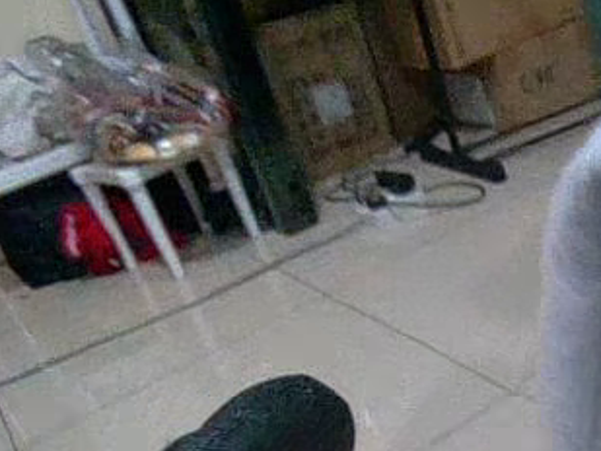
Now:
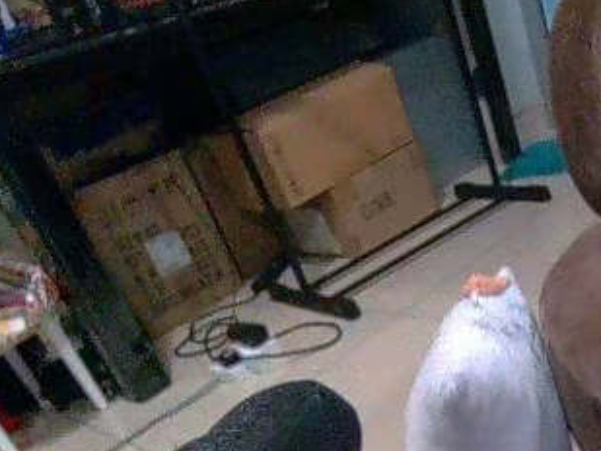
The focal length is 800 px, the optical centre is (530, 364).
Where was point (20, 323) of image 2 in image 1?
[194, 138]
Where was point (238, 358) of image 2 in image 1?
[384, 202]
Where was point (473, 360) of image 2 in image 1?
out of view
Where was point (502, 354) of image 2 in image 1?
out of view
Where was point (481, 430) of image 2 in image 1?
out of view
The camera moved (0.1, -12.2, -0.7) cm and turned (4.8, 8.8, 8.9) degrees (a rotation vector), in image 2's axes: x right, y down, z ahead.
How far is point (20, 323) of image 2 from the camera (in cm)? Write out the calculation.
Same point in image 1: (194, 138)
Lens distortion: too large to triangulate
Depth ~ 153.5 cm
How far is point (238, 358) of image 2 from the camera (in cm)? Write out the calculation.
Same point in image 1: (384, 202)
Lens distortion: small
Corrected for the turn = (384, 202) rotated by (-4.8, -8.8, -8.9) degrees = (236, 300)
Disparity in y = 300 - 358 = -58 px
Pixels from centre = 300 - 364 = -64 px
Depth = (focal length * move down - pixels from centre * move ahead) / disparity = (800 * (-12.2) - (-64) * (-0.7)) / (-58) = (-9760 - 44.8) / (-58) = -9804.8 / (-58) = 169.0 cm
